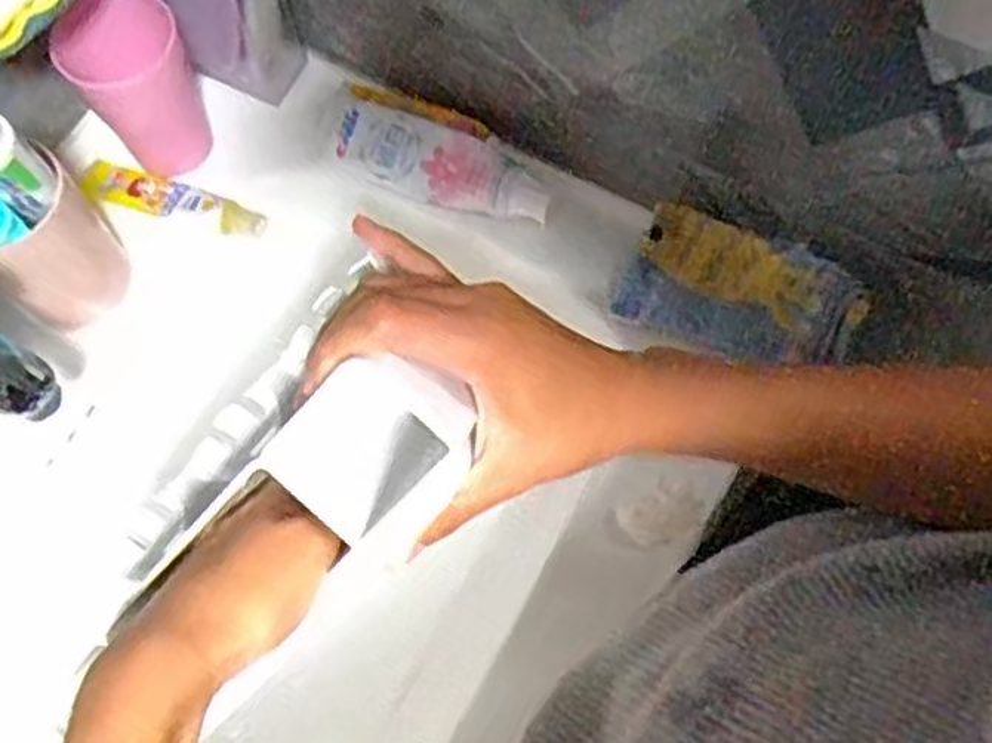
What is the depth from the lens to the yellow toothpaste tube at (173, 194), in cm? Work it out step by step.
Opposite edges: (81, 175), (265, 224)
Actual size across the line of sight ≈ 12.5 cm
Size in the image = √((265 − 81)² + (224 − 175)²) = 190 px
Focal length ≈ 950 px
Depth = focal length × actual size / size in the image = 950 × 12.5 / 190 = 62.5 cm
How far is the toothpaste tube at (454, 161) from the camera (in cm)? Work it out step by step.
Opposite edges: (336, 118), (549, 203)
Actual size across the line of sight ≈ 14.8 cm
Size in the image = √((549 − 336)² + (203 − 118)²) = 229 px
Depth = focal length × actual size / size in the image = 950 × 14.8 / 229 = 61.4 cm
